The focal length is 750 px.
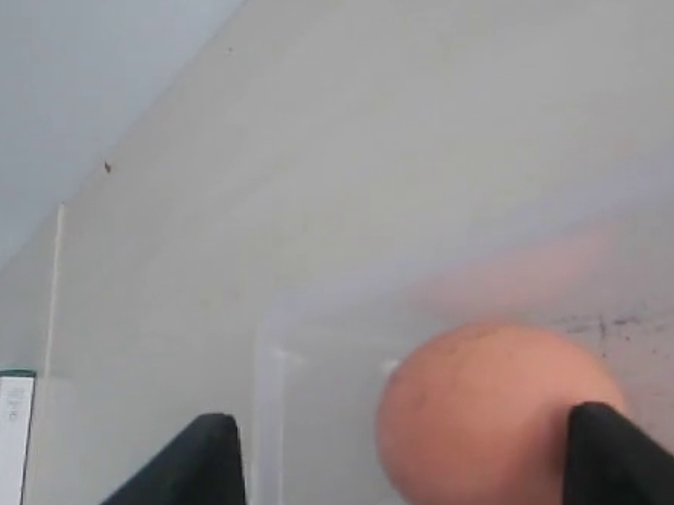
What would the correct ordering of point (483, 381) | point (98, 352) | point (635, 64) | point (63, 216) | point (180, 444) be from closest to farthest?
point (180, 444) < point (483, 381) < point (635, 64) < point (98, 352) < point (63, 216)

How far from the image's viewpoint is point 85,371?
0.512 metres

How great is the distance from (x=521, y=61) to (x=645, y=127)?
1.95 inches

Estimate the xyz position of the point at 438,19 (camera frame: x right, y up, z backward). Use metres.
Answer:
(0.033, 0.075, -0.239)

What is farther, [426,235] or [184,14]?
[184,14]

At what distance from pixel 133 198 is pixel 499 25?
32.5cm

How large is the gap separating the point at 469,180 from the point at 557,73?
3.9 cm

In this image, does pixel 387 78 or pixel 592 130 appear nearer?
pixel 592 130

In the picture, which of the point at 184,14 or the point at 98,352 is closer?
the point at 184,14

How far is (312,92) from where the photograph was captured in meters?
0.304

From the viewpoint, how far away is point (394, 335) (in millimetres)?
229

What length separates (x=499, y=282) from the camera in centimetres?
19.1

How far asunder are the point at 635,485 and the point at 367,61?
0.684 ft

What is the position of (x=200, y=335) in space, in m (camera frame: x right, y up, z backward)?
(-0.065, -0.040, -0.364)

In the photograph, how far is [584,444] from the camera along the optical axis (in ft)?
0.352

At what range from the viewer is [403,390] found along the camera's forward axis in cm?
15.0

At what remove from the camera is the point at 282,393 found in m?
0.175

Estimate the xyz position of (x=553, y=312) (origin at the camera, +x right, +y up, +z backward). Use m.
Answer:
(0.051, -0.014, -0.174)

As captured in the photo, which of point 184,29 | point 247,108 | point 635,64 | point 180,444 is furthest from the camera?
point 184,29

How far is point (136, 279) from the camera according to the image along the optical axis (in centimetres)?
45.8

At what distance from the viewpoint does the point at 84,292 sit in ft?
1.784

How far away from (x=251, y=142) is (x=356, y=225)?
0.105 metres

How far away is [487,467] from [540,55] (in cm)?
11.5
